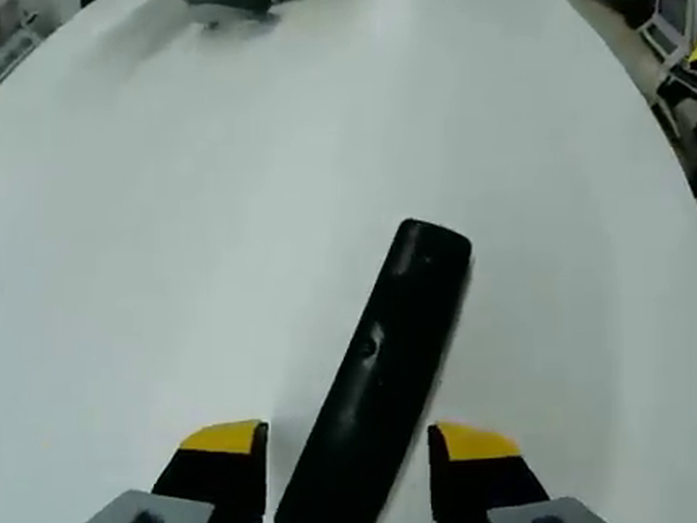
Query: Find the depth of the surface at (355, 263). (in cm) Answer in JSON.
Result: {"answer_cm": 16.2}
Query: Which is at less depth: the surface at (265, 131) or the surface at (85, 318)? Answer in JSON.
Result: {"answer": "surface at (85, 318)"}
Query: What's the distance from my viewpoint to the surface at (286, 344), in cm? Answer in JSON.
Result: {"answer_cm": 14.5}
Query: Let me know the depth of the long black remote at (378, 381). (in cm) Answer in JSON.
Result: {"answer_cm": 12.4}
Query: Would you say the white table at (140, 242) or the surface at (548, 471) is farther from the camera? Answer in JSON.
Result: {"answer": "white table at (140, 242)"}
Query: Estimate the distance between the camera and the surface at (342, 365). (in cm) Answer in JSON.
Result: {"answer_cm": 13.3}
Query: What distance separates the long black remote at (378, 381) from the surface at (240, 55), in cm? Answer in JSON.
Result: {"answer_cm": 28.1}
